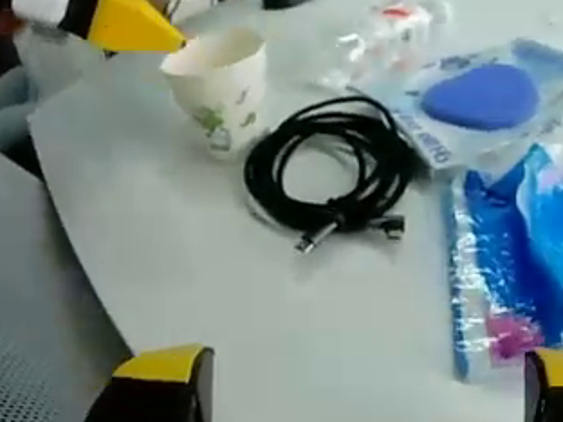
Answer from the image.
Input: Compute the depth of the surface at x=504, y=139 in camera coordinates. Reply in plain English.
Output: It's about 23.2 cm away.
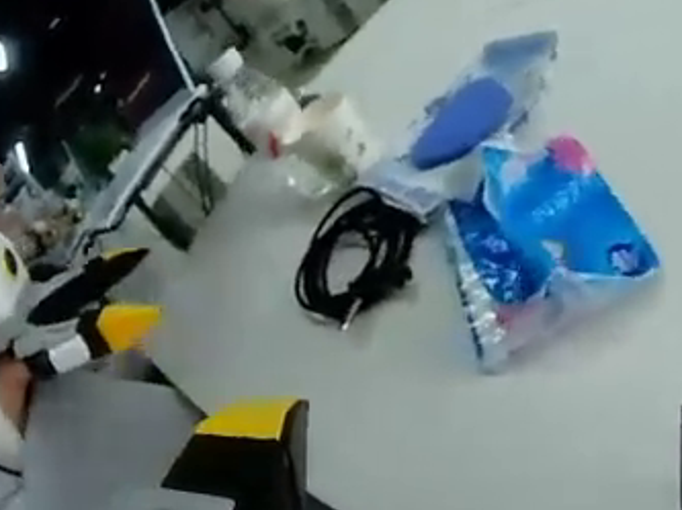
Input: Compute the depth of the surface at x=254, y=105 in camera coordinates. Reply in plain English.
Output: It's about 39.0 cm away.
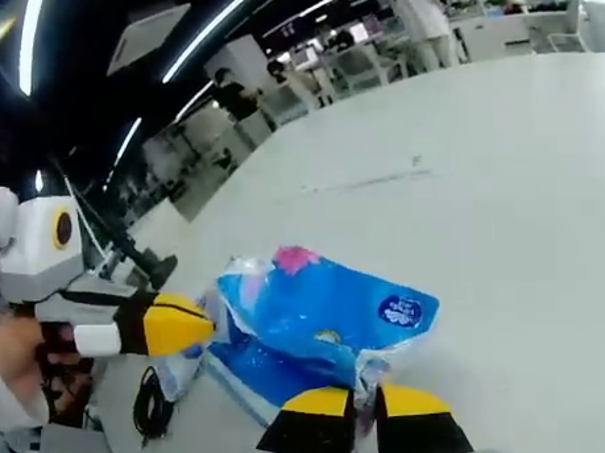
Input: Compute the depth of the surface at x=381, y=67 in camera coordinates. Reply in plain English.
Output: It's about 224.5 cm away.
